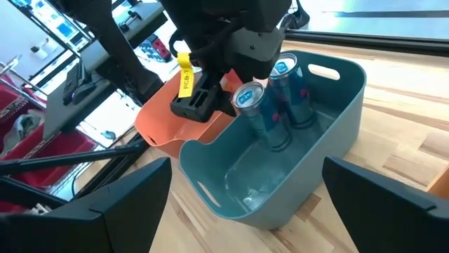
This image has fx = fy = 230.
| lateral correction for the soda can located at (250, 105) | Right |
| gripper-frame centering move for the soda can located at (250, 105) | 2.2 centimetres right, 3.3 centimetres down |
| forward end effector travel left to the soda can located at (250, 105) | 23.2 centimetres |
